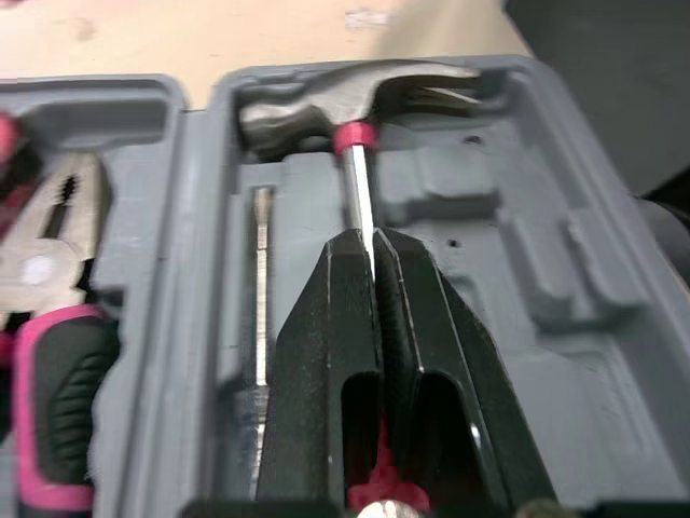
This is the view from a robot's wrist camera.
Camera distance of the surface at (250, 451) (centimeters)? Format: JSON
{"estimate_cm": 8.7}
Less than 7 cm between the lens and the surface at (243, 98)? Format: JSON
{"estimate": false}
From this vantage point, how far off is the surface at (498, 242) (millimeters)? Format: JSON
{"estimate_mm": 117}
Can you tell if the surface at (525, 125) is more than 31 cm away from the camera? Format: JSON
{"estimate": false}
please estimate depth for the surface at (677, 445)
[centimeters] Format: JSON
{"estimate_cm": 8.7}
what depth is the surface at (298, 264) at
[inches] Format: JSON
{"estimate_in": 4.2}
